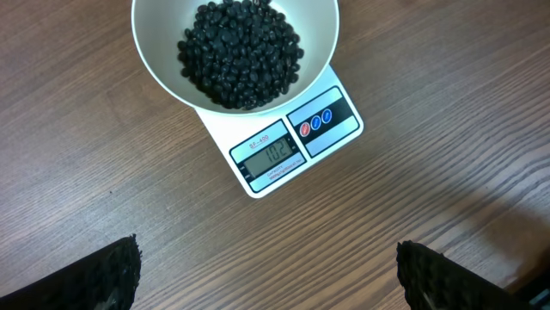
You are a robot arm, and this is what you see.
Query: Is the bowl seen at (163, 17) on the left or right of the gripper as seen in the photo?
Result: left
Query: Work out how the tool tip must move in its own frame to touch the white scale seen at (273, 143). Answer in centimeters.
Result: left: 0.2 centimeters, down: 4.9 centimeters and forward: 20.8 centimeters
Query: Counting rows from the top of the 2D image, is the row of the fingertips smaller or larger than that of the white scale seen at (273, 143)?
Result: larger
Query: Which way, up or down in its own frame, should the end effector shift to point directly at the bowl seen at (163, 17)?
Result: up
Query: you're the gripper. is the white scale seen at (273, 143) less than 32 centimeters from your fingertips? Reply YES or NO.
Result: YES
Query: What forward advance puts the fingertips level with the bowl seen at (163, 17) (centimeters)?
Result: 21.3 centimeters
